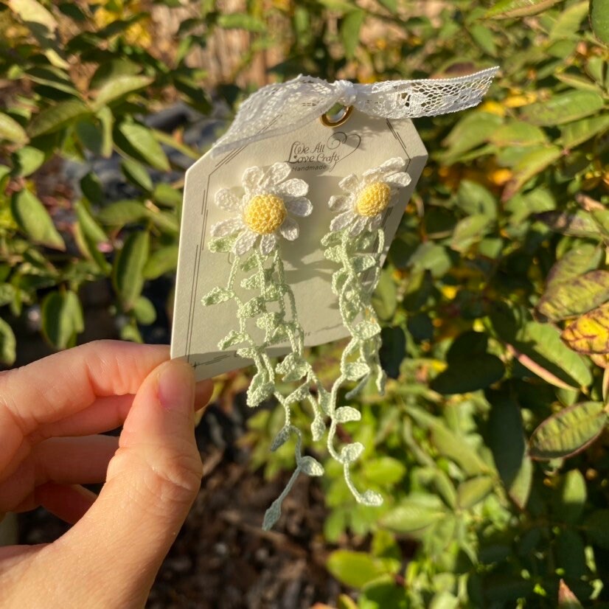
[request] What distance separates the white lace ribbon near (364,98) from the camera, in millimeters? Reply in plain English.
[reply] Measured from the camera, the white lace ribbon near (364,98) is 274 mm away.
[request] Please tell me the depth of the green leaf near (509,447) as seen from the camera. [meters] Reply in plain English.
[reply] The green leaf near (509,447) lies at roughly 0.369 m from the camera.
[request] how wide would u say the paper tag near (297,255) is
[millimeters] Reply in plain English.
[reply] The paper tag near (297,255) has a width of 72 mm.
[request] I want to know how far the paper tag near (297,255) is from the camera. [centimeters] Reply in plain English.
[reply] In this image, the depth of the paper tag near (297,255) is roughly 31.0 cm.
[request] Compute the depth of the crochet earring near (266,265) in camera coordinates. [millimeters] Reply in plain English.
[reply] From where the picture was taken, the crochet earring near (266,265) is about 302 mm away.
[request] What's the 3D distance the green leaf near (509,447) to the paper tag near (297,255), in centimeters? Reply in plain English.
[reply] Measured in 3D, the distance from the green leaf near (509,447) to the paper tag near (297,255) is 12.6 cm.
